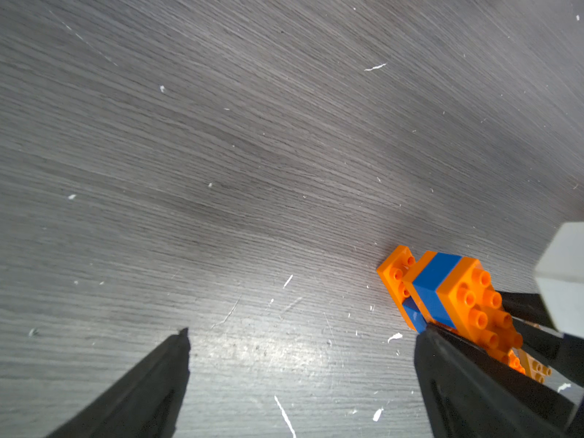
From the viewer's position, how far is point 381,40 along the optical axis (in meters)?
0.198

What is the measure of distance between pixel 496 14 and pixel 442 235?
23.7 cm

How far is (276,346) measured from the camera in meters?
0.171

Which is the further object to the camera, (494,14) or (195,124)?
(494,14)

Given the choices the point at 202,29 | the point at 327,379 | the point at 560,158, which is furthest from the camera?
the point at 560,158

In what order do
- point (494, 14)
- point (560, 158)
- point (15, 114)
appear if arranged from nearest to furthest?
point (15, 114), point (494, 14), point (560, 158)

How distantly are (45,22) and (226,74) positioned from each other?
0.087m

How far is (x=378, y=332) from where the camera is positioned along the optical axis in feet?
0.668

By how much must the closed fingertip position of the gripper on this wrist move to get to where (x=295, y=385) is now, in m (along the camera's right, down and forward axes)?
(0.001, 0.063, 0.080)

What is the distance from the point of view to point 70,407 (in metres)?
0.131

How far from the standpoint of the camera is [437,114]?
0.735ft

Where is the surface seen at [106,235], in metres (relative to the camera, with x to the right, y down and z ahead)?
(-0.100, 0.008, 0.134)

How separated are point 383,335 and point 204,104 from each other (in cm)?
21.2

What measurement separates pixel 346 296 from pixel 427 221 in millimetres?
103

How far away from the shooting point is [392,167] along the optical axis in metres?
0.205

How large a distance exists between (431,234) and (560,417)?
0.137 metres

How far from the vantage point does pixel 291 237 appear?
0.173 metres

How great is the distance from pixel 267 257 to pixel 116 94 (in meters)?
0.123

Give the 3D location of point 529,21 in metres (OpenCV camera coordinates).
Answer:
(0.281, -0.220, 0.277)

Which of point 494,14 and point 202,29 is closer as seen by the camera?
point 202,29

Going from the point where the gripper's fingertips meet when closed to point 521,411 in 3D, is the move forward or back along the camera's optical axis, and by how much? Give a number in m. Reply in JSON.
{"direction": "back", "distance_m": 0.039}

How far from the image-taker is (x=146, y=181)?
5.51 inches

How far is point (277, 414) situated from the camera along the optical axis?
17.3 centimetres

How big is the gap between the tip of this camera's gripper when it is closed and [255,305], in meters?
0.073

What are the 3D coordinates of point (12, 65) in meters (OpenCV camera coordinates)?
(-0.134, -0.069, 0.118)

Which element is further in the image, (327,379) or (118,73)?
(327,379)

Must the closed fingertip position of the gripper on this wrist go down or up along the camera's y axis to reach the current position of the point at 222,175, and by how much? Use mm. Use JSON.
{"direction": "up", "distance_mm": 74}
